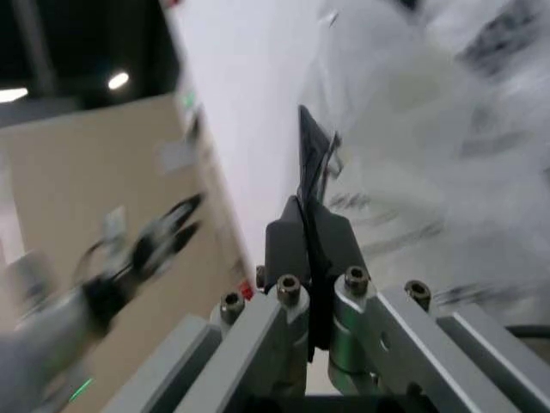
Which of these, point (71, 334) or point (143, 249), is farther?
point (143, 249)

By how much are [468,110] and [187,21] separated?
3.615 feet

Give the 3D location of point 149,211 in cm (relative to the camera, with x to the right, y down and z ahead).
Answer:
(-103.8, 0.9, 235.6)

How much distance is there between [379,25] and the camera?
0.459 meters

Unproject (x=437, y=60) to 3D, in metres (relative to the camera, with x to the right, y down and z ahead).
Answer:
(0.233, -0.157, 0.389)

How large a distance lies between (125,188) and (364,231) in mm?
2291

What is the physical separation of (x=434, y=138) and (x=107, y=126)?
263.9cm

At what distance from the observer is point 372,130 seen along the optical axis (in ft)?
1.596

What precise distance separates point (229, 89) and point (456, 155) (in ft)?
2.468

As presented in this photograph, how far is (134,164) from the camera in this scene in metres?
2.394

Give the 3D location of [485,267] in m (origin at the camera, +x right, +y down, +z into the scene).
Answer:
(0.294, 0.059, 0.380)

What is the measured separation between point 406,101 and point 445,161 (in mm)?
91

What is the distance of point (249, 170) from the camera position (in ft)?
3.139

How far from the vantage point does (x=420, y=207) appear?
1.460 ft

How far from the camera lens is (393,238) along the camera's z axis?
0.483m

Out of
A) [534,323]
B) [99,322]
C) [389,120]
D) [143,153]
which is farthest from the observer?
[143,153]

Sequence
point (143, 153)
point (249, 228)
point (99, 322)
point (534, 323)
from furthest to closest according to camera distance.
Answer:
point (143, 153), point (249, 228), point (99, 322), point (534, 323)

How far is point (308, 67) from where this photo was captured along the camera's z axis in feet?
2.111

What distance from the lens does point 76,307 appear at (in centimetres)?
52.6

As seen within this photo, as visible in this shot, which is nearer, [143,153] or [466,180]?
[466,180]

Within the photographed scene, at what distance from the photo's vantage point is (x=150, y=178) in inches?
95.12

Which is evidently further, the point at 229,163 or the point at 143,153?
the point at 143,153

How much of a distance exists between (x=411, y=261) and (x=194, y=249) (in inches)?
84.33
